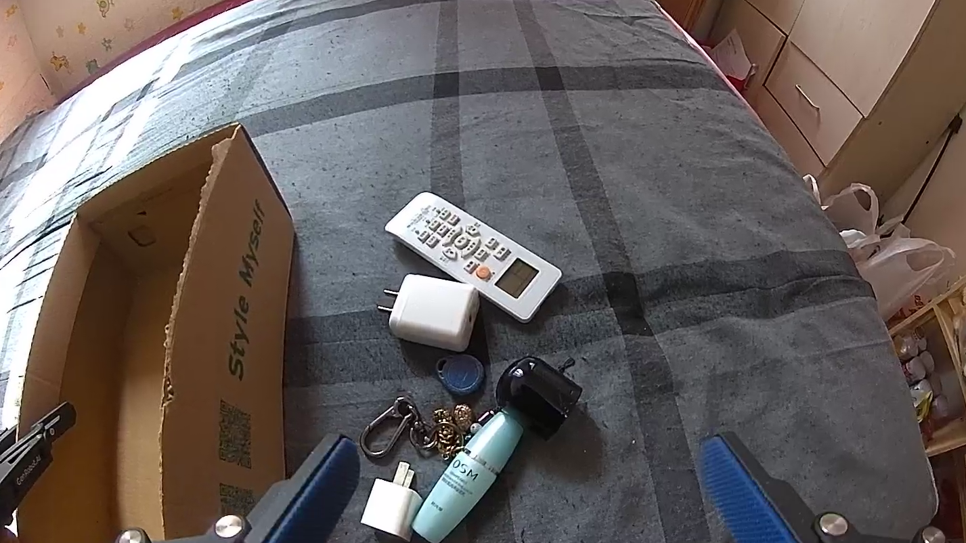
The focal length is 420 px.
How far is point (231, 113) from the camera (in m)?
0.385
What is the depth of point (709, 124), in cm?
39.0
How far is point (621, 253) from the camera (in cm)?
30.8
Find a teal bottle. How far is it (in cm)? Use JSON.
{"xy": [468, 476], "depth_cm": 21.5}
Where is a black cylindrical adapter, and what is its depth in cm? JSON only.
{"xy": [539, 392], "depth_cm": 22.6}
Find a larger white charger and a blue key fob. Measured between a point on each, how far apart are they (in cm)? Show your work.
Larger white charger: at (434, 312), depth ≈ 25.9 cm
Blue key fob: at (462, 375), depth ≈ 26.0 cm
Offset across the image ≈ 4.4 cm
Depth offset = 26.0 - 25.9 = 0.1 cm
Straight-line distance = √(offset across the image² + depth offset²) = √(4.4² + 0.1²) = 4.4 cm
